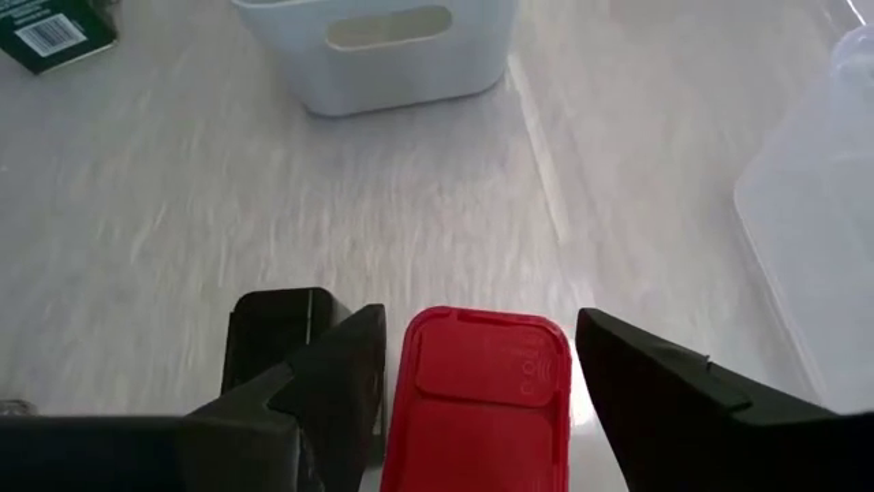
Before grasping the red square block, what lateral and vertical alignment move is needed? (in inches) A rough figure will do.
Left 0 inches, down 1 inch.
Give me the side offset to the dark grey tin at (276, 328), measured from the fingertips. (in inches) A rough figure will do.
Left 2 inches.
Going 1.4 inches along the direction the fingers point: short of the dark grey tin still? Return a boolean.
False
